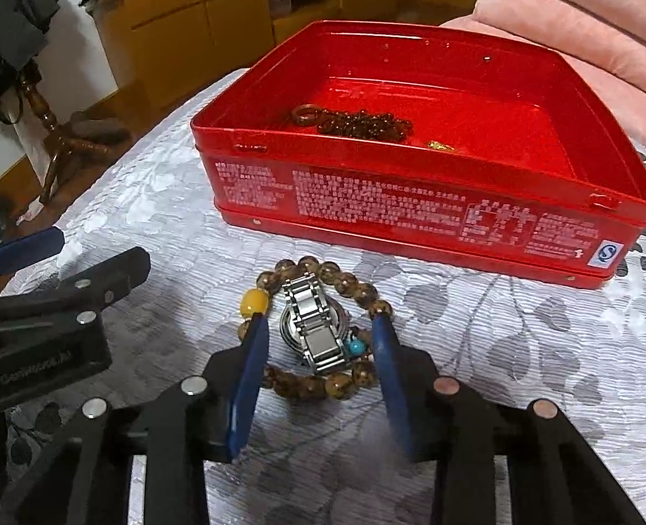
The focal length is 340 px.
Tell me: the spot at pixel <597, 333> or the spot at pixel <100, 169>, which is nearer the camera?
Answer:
The spot at pixel <597, 333>.
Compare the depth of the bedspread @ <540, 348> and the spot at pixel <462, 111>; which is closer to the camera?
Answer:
The bedspread @ <540, 348>.
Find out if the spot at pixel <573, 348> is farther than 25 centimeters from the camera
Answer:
No.
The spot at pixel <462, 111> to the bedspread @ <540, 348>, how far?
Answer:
Roughly 22.5 centimeters.
